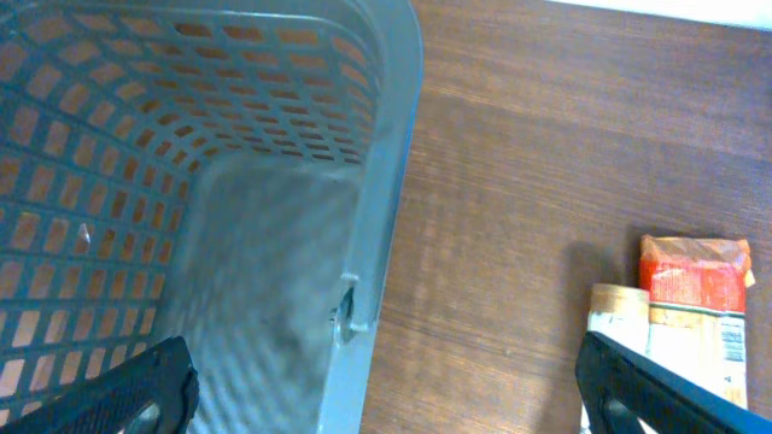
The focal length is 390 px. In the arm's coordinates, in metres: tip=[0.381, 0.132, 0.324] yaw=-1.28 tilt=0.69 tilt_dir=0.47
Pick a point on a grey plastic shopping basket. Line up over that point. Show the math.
Grey plastic shopping basket: pixel (208, 116)
Going straight down, the gripper lands at: (431, 318)
Gap right in the image ≈ -0.196 m
Gap up in the image ≈ 0.181 m
Image right, in the arm's axes = (cos(yaw), sin(yaw)) = (cos(-1.28), sin(-1.28)) = (0.287, -0.958)
Image up, in the arm's axes = (-sin(yaw), cos(yaw)) = (0.958, 0.287)
Move = gap right × image right + gap up × image up = -0.196 × (0.287, -0.958) + 0.181 × (0.958, 0.287) = (0.117, 0.240) m
Goal = tip + move = (0.381, 0.132) + (0.117, 0.240) = (0.498, 0.372) m
Distance to move = √(0.117² + 0.240²) = 0.267 m
Lined up before moving (within 0.02 m)? 0.267 ≥ 0.02, so no
